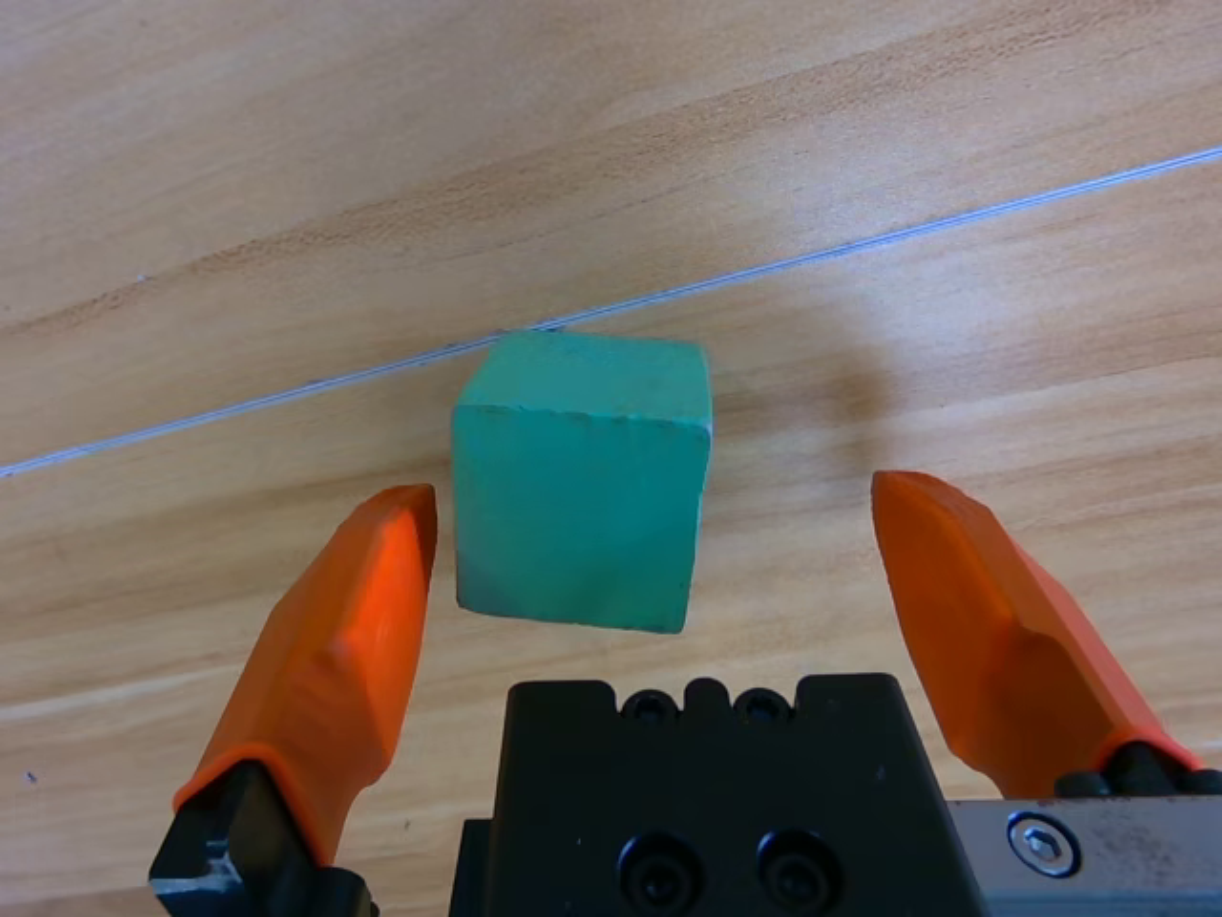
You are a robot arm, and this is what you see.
> What's the grasp width for the green cube located at (583,430)? Use centimeters.
I'd estimate 4.0 centimeters.
> Give me the depth of the green cube located at (583,430). Use centimeters.
I'd estimate 11.5 centimeters.
